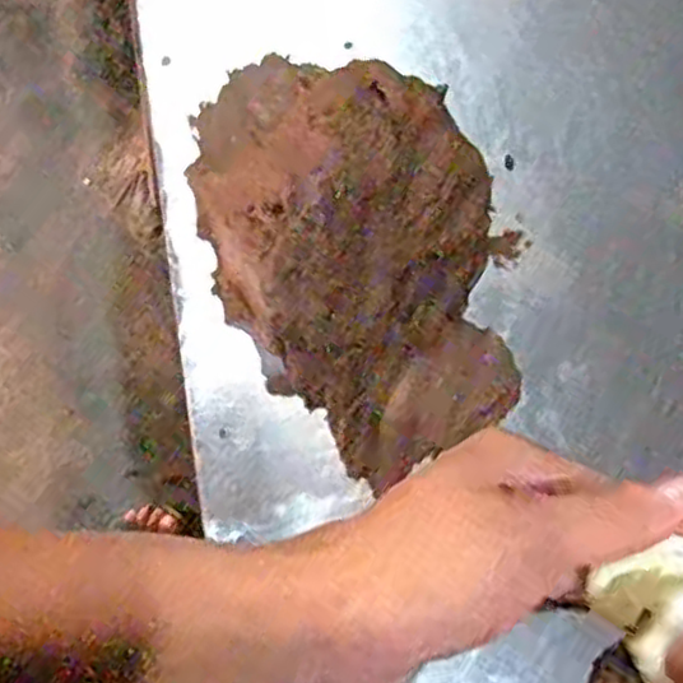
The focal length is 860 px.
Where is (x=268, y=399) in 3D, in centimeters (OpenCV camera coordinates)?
(-5.2, 4.0, 61.3)

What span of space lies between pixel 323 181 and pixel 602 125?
305mm

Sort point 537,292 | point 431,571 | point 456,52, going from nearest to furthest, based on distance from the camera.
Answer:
point 431,571
point 537,292
point 456,52

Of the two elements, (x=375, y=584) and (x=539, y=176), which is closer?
(x=375, y=584)

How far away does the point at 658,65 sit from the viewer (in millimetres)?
785

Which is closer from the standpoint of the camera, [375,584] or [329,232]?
[375,584]

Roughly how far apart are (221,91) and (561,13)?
1.091ft

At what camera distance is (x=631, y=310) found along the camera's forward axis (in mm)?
682

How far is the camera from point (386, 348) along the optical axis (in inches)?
24.35

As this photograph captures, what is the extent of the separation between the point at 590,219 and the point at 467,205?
4.53 inches

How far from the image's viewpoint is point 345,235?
1.956 ft

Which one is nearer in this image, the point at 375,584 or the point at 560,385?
the point at 375,584

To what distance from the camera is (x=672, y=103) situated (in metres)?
0.774

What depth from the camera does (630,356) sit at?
660mm

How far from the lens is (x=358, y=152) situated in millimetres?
597

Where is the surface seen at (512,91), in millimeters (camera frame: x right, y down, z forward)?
(151, -220, 749)

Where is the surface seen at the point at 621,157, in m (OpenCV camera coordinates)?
(0.241, -0.159, 0.746)

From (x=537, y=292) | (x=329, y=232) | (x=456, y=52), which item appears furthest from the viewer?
(x=456, y=52)

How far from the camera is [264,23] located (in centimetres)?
74.0

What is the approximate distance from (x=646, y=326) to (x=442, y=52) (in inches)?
11.52

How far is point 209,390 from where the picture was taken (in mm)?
609

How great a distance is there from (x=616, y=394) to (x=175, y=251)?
1.127 ft

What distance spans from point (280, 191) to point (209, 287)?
103mm
